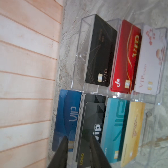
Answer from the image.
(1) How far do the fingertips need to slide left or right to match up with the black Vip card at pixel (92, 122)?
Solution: Right by 0.021m.
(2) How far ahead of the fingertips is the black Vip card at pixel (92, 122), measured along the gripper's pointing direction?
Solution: About 0.034m.
